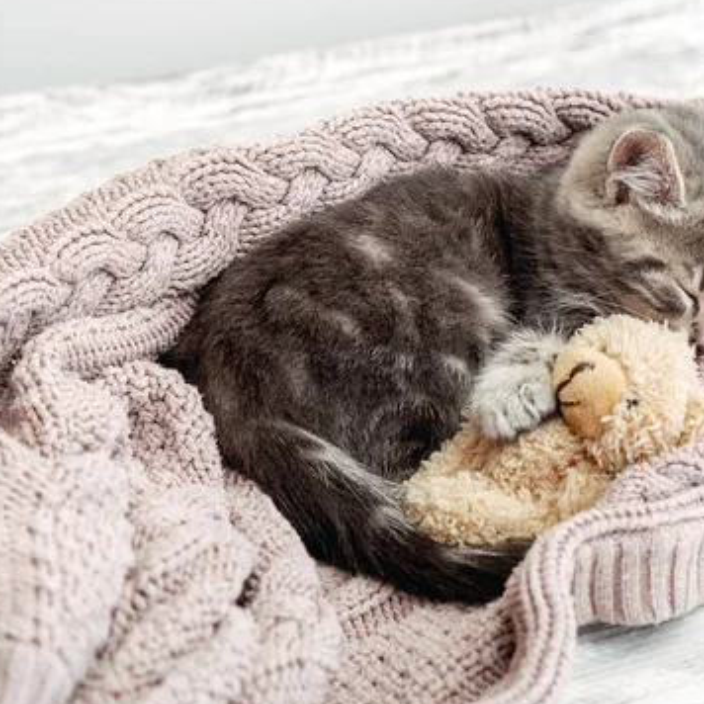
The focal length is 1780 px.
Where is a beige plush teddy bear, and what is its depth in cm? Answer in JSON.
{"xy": [572, 447], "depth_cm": 52.2}
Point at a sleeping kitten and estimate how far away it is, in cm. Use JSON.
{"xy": [487, 317], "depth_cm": 55.8}
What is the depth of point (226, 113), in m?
0.728
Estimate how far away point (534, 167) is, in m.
0.598
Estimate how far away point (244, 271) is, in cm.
54.5
